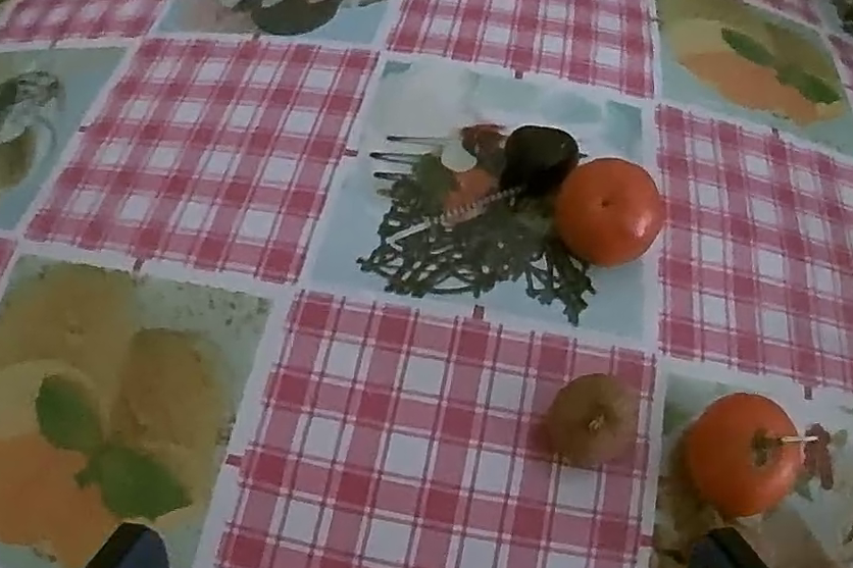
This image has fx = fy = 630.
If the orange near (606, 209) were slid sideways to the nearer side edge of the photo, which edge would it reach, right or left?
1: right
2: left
1
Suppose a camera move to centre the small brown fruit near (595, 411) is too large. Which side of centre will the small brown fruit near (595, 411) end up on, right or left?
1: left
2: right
1
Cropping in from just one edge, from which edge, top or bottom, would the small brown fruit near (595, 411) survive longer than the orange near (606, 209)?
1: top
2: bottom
1
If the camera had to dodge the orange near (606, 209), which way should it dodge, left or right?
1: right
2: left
2
